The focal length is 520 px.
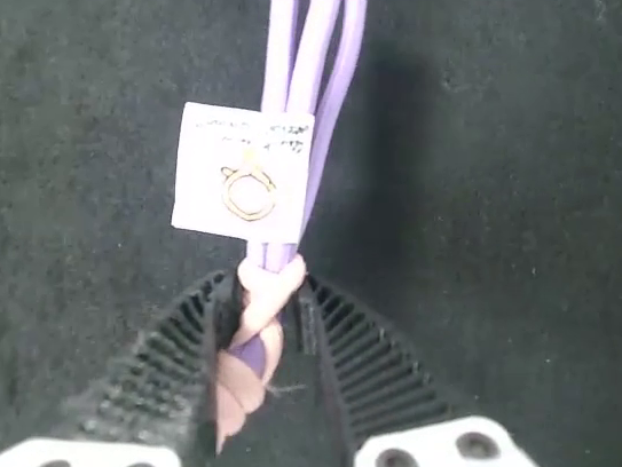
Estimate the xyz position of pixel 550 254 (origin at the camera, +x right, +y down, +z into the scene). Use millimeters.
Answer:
(72, 6, 156)

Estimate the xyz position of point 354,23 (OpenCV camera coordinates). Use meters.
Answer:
(0.009, -0.045, 0.110)

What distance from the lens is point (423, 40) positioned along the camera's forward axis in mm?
153

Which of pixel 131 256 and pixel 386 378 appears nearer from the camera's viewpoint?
pixel 386 378

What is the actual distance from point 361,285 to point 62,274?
0.295ft

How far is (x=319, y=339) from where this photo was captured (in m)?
0.110

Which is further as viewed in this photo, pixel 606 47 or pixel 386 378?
pixel 606 47

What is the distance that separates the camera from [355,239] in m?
0.157

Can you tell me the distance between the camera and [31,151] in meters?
0.156

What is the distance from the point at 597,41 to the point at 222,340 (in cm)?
13.7

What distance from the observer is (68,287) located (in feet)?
0.520

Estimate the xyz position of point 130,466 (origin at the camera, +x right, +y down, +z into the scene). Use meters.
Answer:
(-0.026, 0.034, 0.077)

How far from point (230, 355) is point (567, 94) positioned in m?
0.122

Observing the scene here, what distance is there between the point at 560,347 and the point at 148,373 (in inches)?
4.78

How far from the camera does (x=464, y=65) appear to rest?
0.153m

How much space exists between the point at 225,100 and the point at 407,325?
8.8 centimetres

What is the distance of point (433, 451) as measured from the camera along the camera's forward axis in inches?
3.25

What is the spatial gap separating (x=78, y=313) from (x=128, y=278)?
18 mm

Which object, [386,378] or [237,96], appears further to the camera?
[237,96]

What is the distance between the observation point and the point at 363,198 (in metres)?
0.156

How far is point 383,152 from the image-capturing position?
0.155 metres
